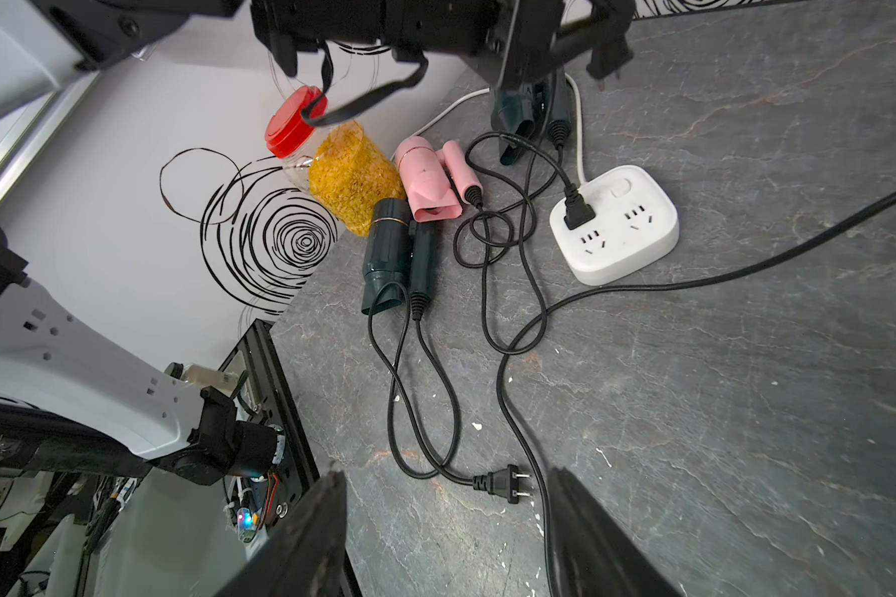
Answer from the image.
Of the two objects the white power strip near (x=614, y=222) and the loose plug near (x=501, y=482), the closer one to the fingertips is the loose plug.
Comparing the black plug near (x=605, y=57) and the dark teal blow dryer near (x=387, y=257), the object at the greater distance from the gripper's fingertips is the dark teal blow dryer.
